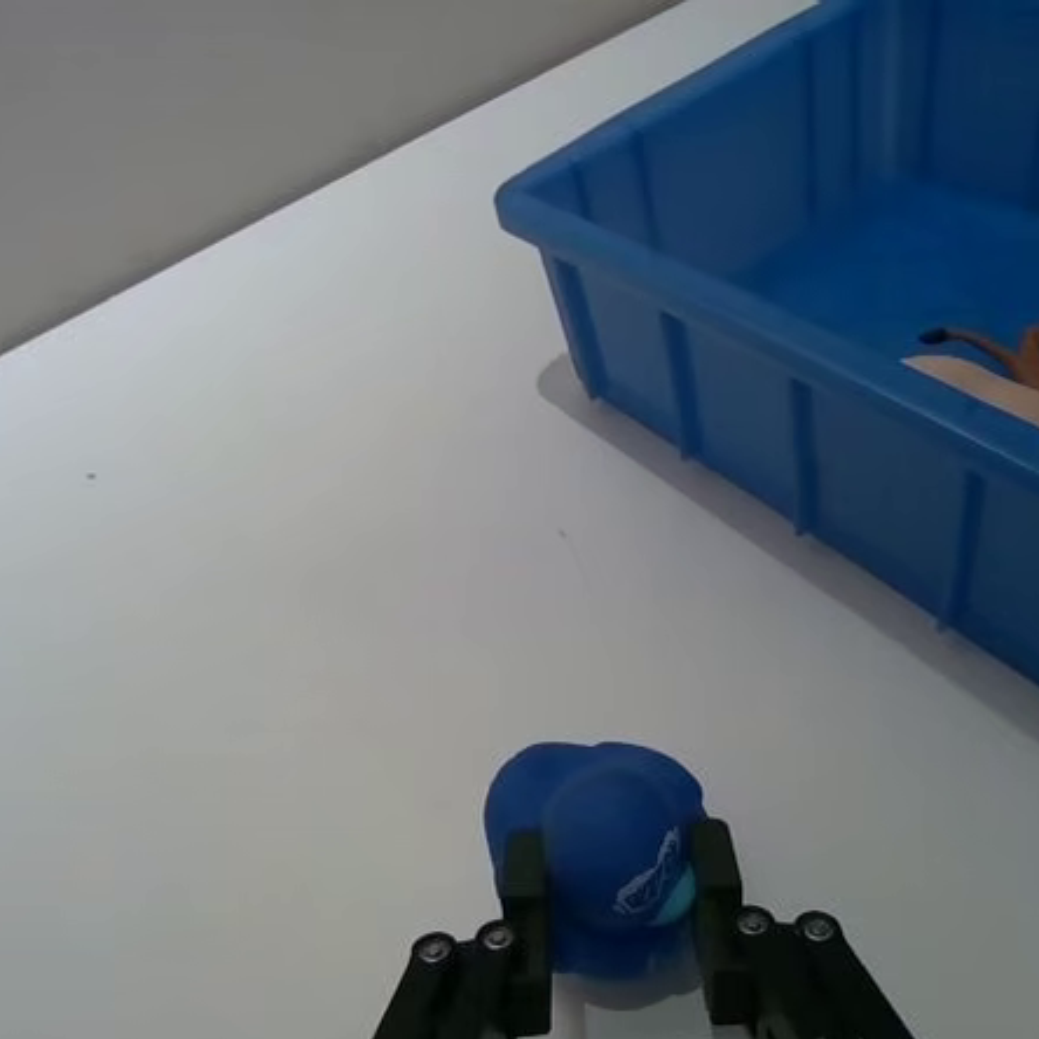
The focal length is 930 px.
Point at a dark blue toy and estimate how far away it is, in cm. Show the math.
Pixel: (597, 838)
Endpoints: (595, 745), (595, 974)
Span in pixels = 974 - 745 = 229 px
True span: about 4.2 cm
Depth = focal length * true span / span in pixels = 930 * 4.2 / 229 = 17.1 cm
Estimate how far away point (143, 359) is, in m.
0.400
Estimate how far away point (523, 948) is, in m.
0.155
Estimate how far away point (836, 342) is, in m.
0.188
